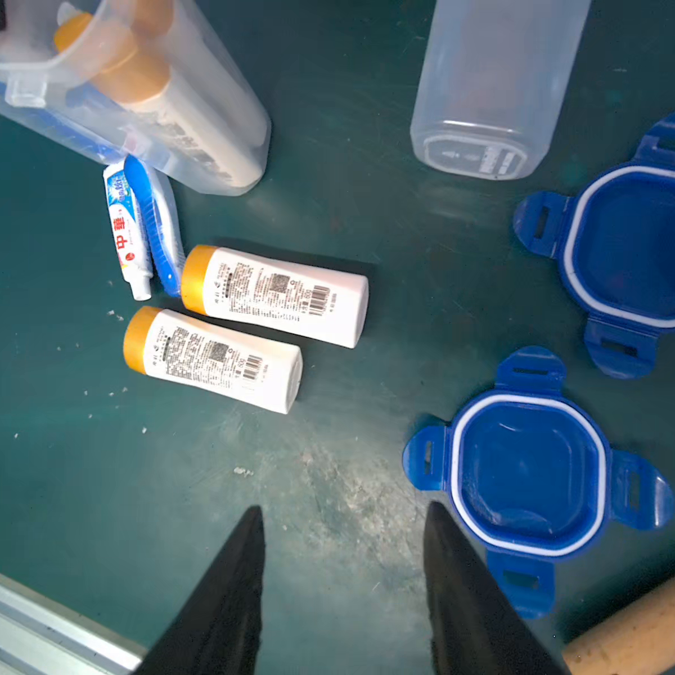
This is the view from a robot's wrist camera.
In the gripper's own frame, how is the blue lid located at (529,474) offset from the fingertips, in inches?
right 4.1in / down 3.0in / forward 3.5in
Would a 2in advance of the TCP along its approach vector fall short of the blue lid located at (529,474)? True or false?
true
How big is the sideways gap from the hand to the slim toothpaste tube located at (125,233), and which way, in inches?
left 5.8in
